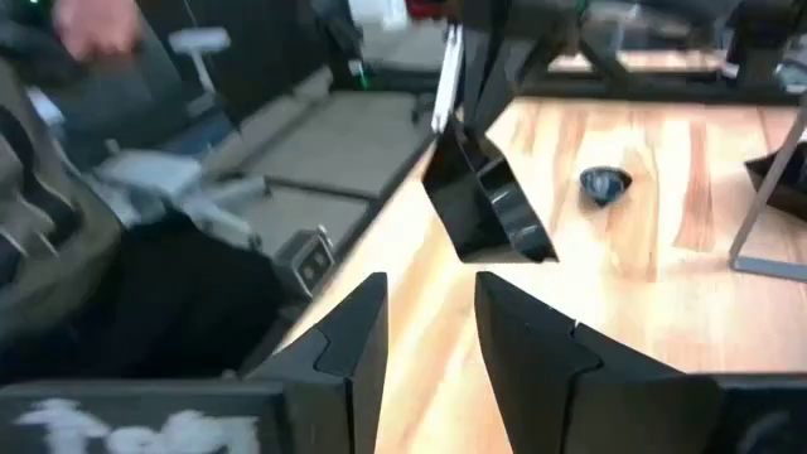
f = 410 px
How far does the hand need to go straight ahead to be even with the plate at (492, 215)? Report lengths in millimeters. Roughly 93 mm
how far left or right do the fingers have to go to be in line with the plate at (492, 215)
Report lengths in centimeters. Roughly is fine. 3 cm right
